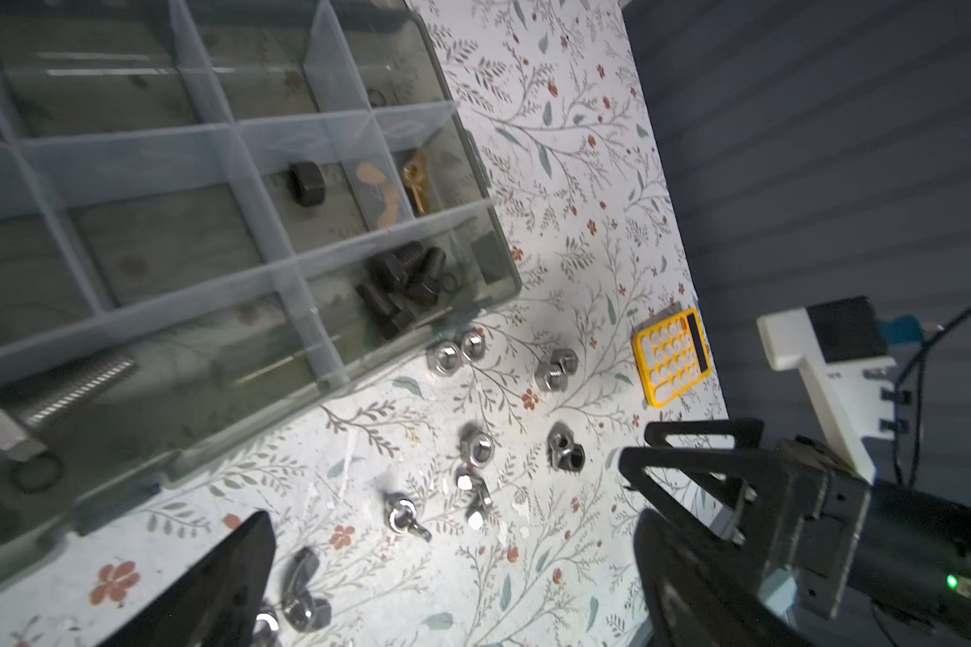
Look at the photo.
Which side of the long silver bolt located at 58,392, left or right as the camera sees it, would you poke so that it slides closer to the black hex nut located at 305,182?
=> left
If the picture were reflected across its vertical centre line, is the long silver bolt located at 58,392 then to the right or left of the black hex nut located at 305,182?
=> right
